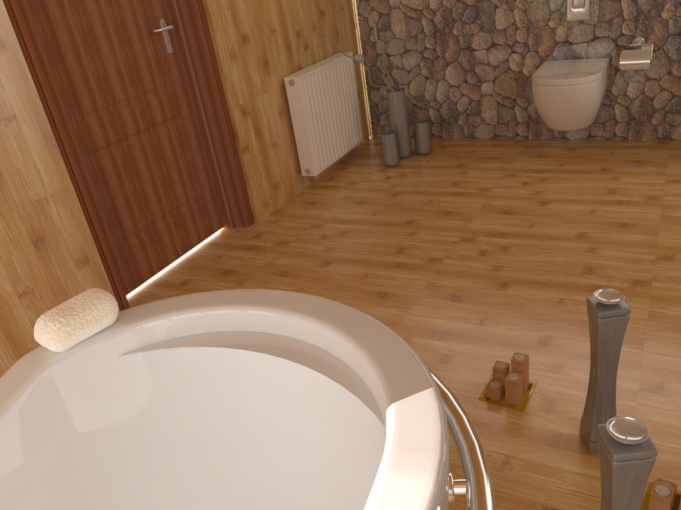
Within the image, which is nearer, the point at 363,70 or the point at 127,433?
the point at 127,433

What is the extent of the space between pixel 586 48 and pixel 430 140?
1066 millimetres

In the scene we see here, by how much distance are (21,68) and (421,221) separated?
6.20 feet

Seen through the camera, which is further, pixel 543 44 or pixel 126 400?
pixel 543 44

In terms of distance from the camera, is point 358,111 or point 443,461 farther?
point 358,111

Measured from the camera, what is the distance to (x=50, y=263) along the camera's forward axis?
7.32 feet

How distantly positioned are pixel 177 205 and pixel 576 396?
2.08m

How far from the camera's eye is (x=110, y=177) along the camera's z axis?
2.63 m

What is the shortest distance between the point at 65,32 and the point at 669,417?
100.0 inches

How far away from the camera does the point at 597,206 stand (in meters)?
2.91

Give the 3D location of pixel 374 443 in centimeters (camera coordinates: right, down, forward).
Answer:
(6, 33, 103)

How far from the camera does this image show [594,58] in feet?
11.5

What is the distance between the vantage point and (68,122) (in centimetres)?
241

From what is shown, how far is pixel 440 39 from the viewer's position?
12.7 ft

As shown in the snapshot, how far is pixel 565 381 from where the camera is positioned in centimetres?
186

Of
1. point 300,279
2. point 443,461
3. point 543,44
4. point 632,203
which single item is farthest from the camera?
point 543,44

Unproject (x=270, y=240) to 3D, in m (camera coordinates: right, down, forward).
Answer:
(-0.37, -0.08, 3.12)

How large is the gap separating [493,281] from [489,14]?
2.04 meters

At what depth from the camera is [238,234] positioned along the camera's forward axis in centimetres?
325

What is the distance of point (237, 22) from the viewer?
3.03 metres

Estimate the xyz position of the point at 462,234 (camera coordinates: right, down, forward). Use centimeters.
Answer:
(59, -10, 286)

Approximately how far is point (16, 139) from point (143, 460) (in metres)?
1.36

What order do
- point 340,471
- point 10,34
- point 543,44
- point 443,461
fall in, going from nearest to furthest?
point 443,461
point 340,471
point 10,34
point 543,44
